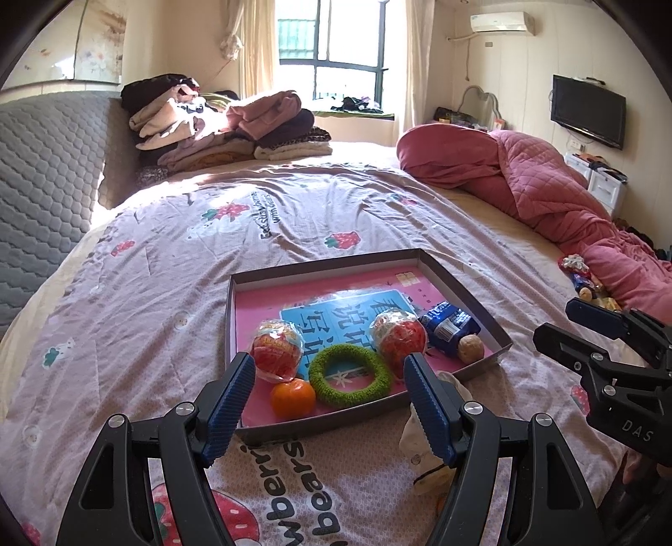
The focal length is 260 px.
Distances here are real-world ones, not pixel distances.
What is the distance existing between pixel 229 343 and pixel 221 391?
186 mm

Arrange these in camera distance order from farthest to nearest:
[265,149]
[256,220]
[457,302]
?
[265,149]
[256,220]
[457,302]

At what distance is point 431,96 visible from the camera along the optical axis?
2.345 metres

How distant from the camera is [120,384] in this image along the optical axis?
0.674 feet

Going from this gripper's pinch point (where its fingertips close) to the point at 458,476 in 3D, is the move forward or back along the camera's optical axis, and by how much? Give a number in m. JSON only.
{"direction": "back", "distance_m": 0.081}

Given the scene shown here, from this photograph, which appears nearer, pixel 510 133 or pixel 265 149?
pixel 510 133

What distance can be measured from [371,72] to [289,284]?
12.198 feet

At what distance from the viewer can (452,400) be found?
0.080m

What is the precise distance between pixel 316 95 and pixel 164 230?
321.3cm

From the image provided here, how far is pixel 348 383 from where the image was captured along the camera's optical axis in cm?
24.3

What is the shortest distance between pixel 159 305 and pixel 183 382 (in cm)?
14.5

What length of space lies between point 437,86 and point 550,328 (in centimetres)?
350.1

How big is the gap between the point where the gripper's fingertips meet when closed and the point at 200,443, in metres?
0.081

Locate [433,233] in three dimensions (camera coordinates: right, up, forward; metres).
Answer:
(0.214, 0.115, 0.511)

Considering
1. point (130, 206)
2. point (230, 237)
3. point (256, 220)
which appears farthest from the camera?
point (130, 206)

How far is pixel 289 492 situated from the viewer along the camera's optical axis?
15.7 cm

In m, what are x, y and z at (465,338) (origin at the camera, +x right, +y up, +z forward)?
(0.143, -0.054, 0.248)

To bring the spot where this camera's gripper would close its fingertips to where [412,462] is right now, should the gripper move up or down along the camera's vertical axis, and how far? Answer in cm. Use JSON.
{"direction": "down", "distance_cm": 9.1}

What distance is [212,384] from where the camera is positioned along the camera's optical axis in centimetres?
8.8

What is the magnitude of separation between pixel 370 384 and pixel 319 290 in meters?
0.171

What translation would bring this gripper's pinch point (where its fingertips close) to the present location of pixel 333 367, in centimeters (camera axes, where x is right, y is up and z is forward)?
(0.2, -4.7, 12.8)

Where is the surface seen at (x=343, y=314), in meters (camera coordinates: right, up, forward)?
(0.014, -0.033, 0.324)

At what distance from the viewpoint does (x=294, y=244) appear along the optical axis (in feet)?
1.489

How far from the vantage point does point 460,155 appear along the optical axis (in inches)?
28.84

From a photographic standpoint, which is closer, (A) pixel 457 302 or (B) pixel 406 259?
(A) pixel 457 302

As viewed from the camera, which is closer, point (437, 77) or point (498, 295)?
point (498, 295)

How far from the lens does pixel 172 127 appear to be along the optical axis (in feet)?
2.782
